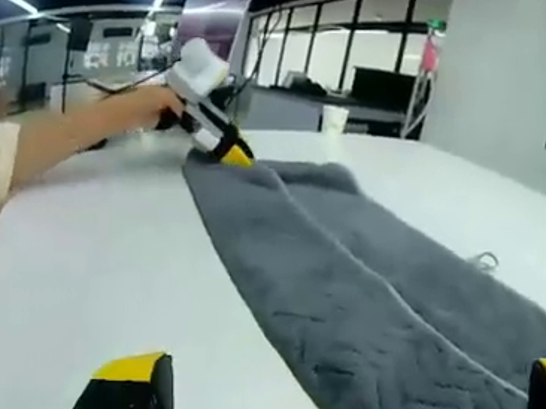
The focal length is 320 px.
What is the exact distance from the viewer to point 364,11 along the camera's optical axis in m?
3.84

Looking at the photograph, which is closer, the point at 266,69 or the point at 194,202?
the point at 194,202

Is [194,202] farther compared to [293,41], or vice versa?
[293,41]

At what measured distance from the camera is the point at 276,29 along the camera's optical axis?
5585 millimetres

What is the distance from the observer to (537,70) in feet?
5.57

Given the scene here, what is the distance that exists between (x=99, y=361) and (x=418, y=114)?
2.90m

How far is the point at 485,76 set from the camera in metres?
2.08

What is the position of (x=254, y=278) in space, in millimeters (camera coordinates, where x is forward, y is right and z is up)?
(237, -15, -56)

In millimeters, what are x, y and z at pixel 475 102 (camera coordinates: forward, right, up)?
(2203, 1678, 914)

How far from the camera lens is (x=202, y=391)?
5.70 inches

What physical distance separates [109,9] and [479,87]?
5.81 metres

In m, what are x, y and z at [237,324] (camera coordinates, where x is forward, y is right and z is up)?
(0.197, -0.025, -0.078)

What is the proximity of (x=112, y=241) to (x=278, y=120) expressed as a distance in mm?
2364

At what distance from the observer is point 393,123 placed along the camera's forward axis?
8.618ft

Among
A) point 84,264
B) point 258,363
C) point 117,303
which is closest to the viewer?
point 258,363

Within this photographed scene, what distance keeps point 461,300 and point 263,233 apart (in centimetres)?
19.0

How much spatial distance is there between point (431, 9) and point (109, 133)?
13.135 ft

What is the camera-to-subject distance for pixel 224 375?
0.515 feet

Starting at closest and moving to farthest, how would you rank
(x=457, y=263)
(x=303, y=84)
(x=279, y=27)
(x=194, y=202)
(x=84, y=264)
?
(x=84, y=264) < (x=457, y=263) < (x=194, y=202) < (x=303, y=84) < (x=279, y=27)

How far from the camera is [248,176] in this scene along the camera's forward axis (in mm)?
419

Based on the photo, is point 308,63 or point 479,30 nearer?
point 479,30

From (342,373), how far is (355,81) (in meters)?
3.97

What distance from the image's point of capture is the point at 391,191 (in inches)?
19.23
